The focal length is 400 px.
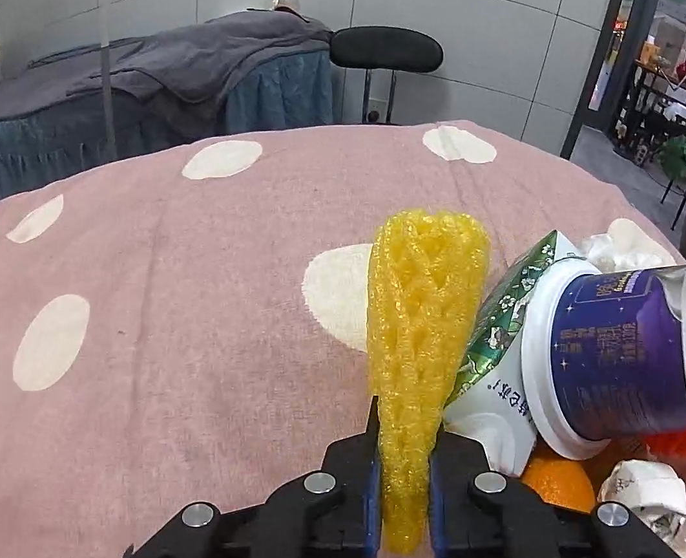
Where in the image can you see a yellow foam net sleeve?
(422, 320)

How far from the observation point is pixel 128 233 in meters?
0.252

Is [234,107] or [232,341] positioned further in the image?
[234,107]

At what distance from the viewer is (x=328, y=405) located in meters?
0.163

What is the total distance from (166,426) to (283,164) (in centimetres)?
21.0

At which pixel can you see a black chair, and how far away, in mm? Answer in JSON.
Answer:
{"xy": [386, 52], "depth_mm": 973}

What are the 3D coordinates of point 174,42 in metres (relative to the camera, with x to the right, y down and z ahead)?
(-0.357, -0.472, 0.643)

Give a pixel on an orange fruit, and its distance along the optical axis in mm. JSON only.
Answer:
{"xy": [561, 485], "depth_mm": 127}

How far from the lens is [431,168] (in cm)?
28.8

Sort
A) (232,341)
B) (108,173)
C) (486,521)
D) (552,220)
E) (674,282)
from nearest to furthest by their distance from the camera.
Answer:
(486,521)
(674,282)
(232,341)
(552,220)
(108,173)

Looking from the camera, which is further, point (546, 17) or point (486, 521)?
point (546, 17)

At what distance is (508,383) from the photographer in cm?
14.0

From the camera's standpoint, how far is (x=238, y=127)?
0.703 metres

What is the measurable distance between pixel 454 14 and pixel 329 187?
3.322ft

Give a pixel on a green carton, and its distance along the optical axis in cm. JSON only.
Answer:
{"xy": [502, 326], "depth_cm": 15.1}

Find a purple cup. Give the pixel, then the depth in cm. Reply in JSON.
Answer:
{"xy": [625, 352], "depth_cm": 10.5}

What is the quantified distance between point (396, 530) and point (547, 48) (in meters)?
1.236

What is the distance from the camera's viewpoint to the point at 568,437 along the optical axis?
130 millimetres

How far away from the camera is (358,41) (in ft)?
3.143

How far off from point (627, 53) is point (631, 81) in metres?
0.312

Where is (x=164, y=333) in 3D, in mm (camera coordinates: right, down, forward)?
(-93, 26, 188)

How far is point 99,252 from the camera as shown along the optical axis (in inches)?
9.51
